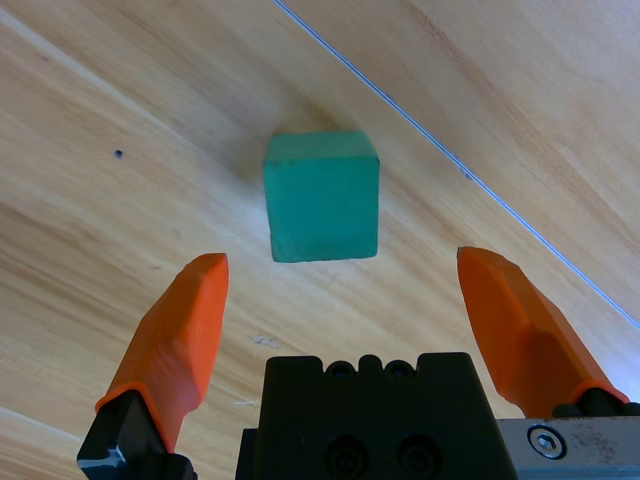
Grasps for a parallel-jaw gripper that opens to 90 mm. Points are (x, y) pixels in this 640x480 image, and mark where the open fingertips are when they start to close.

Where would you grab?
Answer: [[247, 187], [395, 181]]

